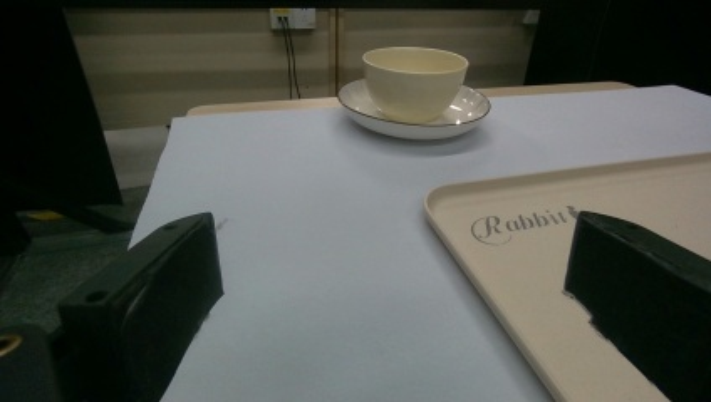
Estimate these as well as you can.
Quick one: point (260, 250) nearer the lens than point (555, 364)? no
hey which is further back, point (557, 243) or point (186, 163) point (186, 163)
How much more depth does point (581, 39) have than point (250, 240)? 0.936m
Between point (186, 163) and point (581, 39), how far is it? 1.339m
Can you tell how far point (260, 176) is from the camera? 0.328m
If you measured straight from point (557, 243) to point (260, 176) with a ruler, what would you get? 0.246m
